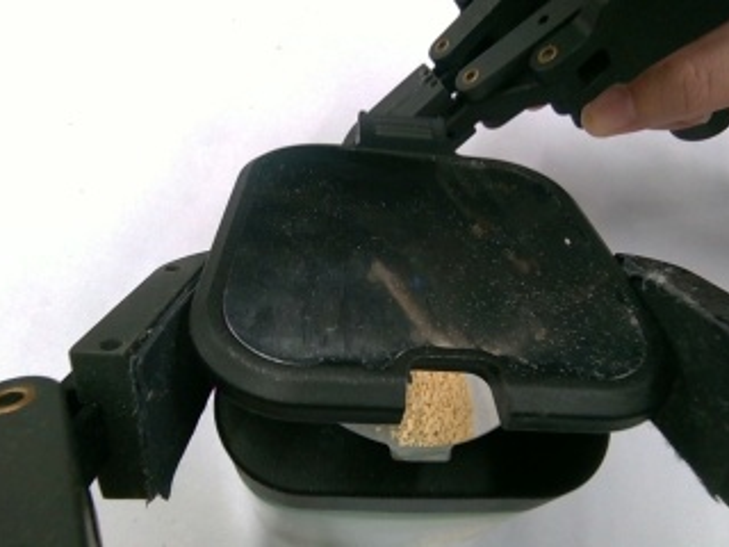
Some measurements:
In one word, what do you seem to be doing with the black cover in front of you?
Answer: Gripping
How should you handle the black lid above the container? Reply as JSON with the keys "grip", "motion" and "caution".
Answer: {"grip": "hold it by its opposite side edges", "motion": "move it slowly and keep it level", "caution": "avoid tipping the container below and spilling anything inside"}
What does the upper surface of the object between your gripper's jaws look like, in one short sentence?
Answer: It is glossy and black, with pale specks and smudges scattered over it.
Range to the spot at (695, 418), in centimetres?
Answer: 7.7 cm.
